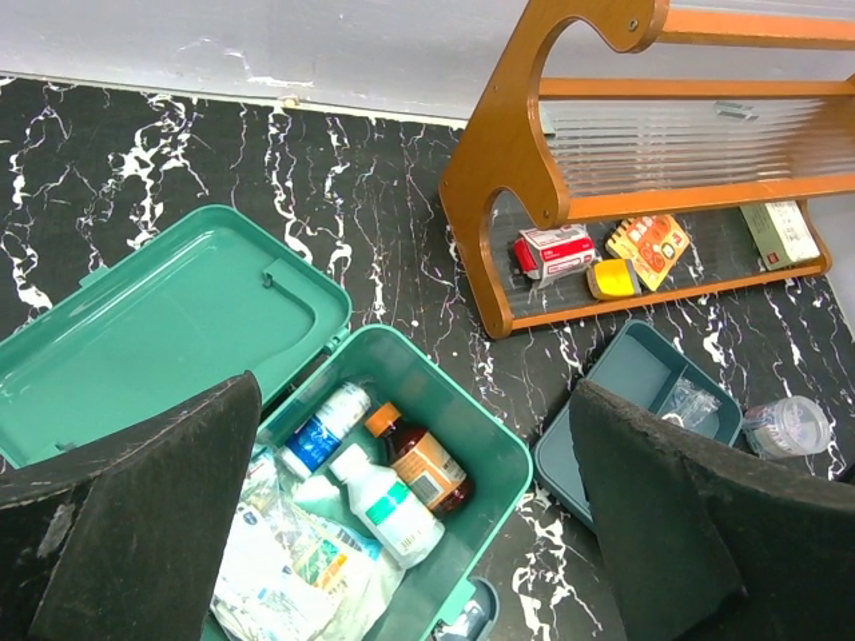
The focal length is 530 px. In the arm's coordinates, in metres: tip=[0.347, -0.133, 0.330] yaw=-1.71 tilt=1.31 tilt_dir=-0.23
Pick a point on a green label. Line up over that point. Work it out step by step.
Green label: at (378, 513)
Where the gripper would land: (305, 499)
Gap right in the image ≈ 0.052 m
Gap up in the image ≈ -0.011 m
Image right, in the arm's axes = (cos(yaw), sin(yaw)) = (cos(-1.71), sin(-1.71)) = (-0.139, -0.990)
Image up, in the arm's axes = (-sin(yaw), cos(yaw)) = (0.990, -0.139)
Move = gap right × image right + gap up × image up = 0.052 × (-0.139, -0.990) + (-0.011) × (0.990, -0.139) = (-0.018, -0.050) m
New position = tip + move = (0.347, -0.133) + (-0.018, -0.050) = (0.329, -0.183) m
Length of the move = √((-0.018)² + (-0.050)²) = 0.053 m
Lined up to begin with (within 0.02 m)? 0.053 ≥ 0.02, so no
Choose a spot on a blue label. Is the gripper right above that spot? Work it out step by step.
Blue label: at (313, 444)
Where the gripper would land: (305, 499)
Gap right in the image ≈ 0.000 m
Gap up in the image ≈ 0.040 m
Image right, in the arm's axes = (cos(yaw), sin(yaw)) = (cos(-1.71), sin(-1.71)) = (-0.139, -0.990)
Image up, in the arm's axes = (-sin(yaw), cos(yaw)) = (0.990, -0.139)
Move = gap right × image right + gap up × image up = 0.000 × (-0.139, -0.990) + 0.040 × (0.990, -0.139) = (0.040, -0.006) m
New position = tip + move = (0.347, -0.133) + (0.040, -0.006) = (0.387, -0.139) m
Length of the move = √(0.040² + (-0.006)²) = 0.040 m
Lined up (within 0.02 m)? 0.040 ≥ 0.02, so no
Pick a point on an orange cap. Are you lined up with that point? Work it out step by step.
Orange cap: at (388, 414)
Where the gripper would land: (305, 499)
Gap right in the image ≈ 0.058 m
Gap up in the image ≈ 0.066 m
Image right, in the arm's axes = (cos(yaw), sin(yaw)) = (cos(-1.71), sin(-1.71)) = (-0.139, -0.990)
Image up, in the arm's axes = (-sin(yaw), cos(yaw)) = (0.990, -0.139)
Move = gap right × image right + gap up × image up = 0.058 × (-0.139, -0.990) + 0.066 × (0.990, -0.139) = (0.057, -0.067) m
New position = tip + move = (0.347, -0.133) + (0.057, -0.067) = (0.404, -0.200) m
Length of the move = √(0.057² + (-0.067)²) = 0.088 m
Lined up (within 0.02 m)? 0.088 ≥ 0.02, so no
